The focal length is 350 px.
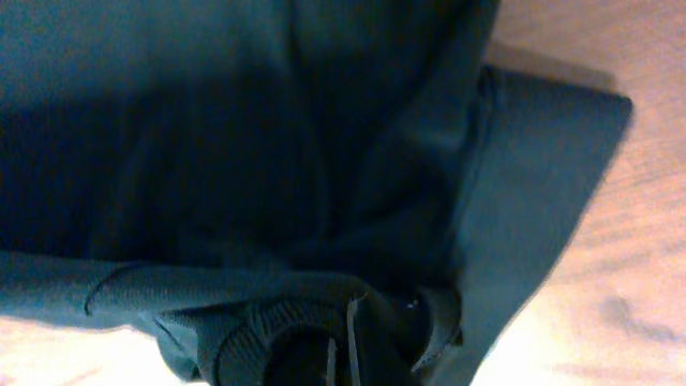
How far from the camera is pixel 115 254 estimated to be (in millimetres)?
214

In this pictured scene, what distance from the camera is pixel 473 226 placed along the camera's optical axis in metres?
0.178

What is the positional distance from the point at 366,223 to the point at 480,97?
8.5 centimetres

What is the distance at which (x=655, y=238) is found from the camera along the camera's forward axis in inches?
6.98

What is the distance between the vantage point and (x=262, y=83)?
0.179 metres

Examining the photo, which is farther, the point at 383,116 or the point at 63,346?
the point at 63,346

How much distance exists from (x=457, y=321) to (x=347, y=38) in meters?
0.159

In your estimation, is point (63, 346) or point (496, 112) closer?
point (496, 112)

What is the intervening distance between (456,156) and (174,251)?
170 mm

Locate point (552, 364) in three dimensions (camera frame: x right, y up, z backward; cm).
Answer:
(12.6, -10.2, -20.3)

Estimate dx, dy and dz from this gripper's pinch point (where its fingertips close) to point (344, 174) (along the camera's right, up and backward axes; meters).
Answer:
(0.003, 0.044, -0.090)

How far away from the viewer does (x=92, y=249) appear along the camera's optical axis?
0.215 metres

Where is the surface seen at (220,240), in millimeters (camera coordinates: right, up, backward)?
(-70, -29, -204)

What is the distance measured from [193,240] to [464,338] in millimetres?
168

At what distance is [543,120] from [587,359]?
0.145 metres

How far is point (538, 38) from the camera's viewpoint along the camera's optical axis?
159mm

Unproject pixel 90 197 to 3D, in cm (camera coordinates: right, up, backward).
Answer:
(-15.1, -0.4, -20.9)

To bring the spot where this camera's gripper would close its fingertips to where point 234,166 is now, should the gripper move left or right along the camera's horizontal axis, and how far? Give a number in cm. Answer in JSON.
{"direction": "left", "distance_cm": 5.9}

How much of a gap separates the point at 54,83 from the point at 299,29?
0.143 metres

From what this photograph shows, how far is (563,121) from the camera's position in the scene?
160mm

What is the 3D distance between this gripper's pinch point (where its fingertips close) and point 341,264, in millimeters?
97

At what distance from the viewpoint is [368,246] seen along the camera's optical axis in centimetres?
18.8

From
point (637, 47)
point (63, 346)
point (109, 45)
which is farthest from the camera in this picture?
point (63, 346)

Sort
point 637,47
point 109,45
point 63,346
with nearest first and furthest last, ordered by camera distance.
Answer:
point 637,47 → point 109,45 → point 63,346

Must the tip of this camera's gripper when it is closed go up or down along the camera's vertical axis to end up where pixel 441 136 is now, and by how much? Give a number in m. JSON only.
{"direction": "up", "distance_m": 0.062}

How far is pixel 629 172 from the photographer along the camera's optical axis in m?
0.170
